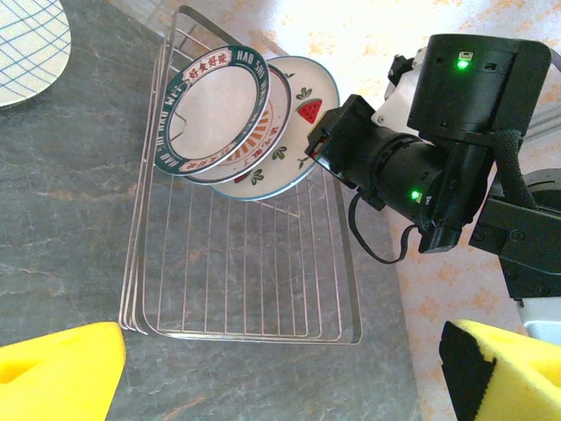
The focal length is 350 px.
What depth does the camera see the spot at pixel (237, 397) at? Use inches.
Looks like 16.8 inches.
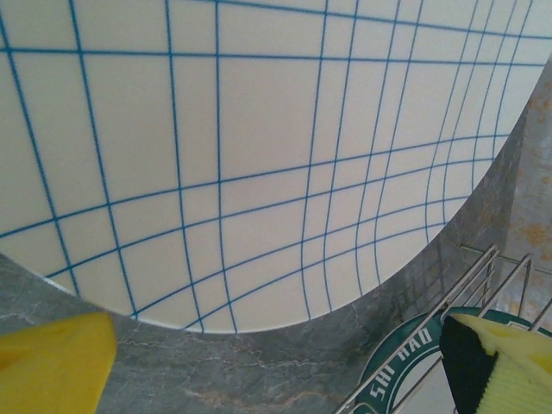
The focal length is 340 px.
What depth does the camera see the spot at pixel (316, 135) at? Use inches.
Looks like 4.8 inches.
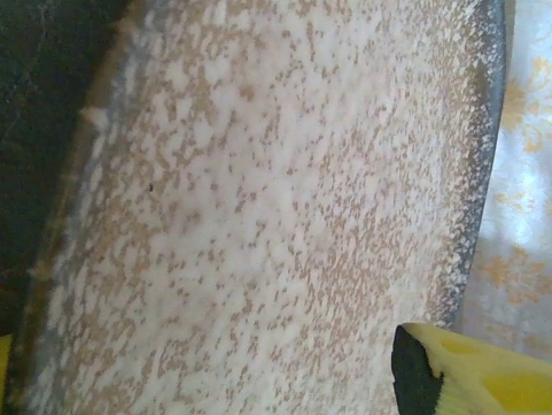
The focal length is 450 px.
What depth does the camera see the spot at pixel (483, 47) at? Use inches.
Looks like 8.8 inches.
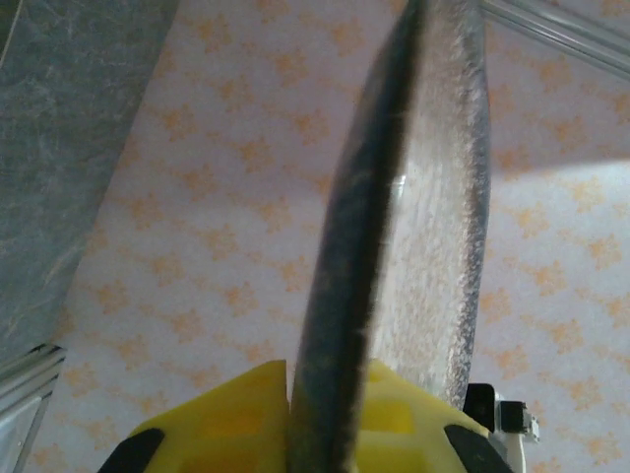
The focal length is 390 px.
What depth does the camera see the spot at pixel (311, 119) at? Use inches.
Looks like 22.8 inches.
